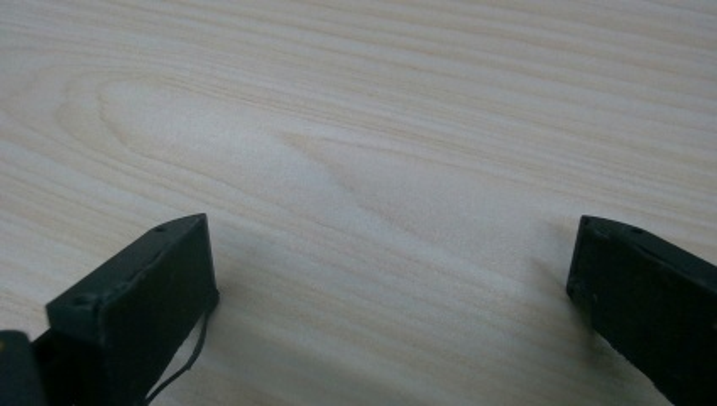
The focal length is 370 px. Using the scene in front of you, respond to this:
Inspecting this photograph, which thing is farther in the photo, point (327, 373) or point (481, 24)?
point (481, 24)

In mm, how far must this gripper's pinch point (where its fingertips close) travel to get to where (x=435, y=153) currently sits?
28

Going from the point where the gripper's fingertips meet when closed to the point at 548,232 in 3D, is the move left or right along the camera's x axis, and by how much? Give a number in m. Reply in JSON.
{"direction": "right", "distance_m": 0.046}

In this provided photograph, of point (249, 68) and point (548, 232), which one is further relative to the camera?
point (249, 68)

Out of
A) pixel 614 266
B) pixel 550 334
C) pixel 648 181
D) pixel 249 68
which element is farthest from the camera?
pixel 249 68

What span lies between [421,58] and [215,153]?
81 mm

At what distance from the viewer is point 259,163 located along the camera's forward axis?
4.56 inches

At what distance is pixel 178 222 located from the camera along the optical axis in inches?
2.98

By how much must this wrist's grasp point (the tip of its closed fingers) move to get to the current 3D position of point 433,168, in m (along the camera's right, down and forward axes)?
(0.015, -0.017, 0.002)

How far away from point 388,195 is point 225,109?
0.209ft

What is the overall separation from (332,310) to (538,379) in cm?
5.3

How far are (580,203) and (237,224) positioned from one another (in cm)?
10.2

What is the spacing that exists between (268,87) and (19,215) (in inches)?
3.32

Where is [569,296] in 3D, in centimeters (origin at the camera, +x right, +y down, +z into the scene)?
(5.6, 2.5, 9.6)

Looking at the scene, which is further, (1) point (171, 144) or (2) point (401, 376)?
(1) point (171, 144)

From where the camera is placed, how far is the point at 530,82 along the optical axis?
0.430 ft

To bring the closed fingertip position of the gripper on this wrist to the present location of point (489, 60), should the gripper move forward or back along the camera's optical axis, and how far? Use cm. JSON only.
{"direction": "forward", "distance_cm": 2.4}

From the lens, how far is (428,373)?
3.47 inches

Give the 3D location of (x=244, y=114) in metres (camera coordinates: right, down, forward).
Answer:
(-0.039, -0.030, 0.125)

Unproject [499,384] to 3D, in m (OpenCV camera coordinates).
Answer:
(0.034, 0.043, 0.087)

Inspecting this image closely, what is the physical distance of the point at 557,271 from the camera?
0.100 m

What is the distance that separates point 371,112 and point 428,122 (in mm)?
20

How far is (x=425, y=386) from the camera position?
0.285ft

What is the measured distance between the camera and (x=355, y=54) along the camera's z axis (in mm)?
137

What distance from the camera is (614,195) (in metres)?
0.110

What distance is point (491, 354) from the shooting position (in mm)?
90

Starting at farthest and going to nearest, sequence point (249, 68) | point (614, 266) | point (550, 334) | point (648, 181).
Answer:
point (249, 68) > point (648, 181) > point (550, 334) > point (614, 266)
